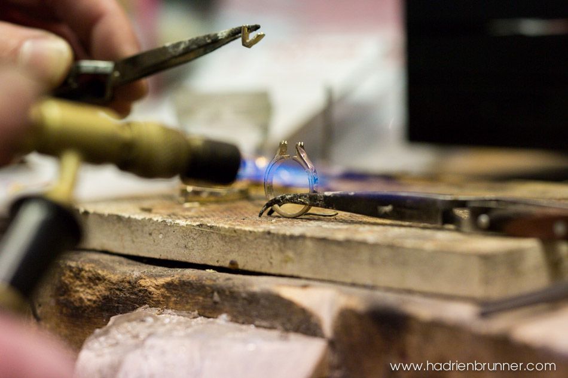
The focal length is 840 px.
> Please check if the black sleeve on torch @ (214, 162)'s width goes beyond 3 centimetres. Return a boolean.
False
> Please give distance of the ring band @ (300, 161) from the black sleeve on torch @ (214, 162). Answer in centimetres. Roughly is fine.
Approximately 4 centimetres.
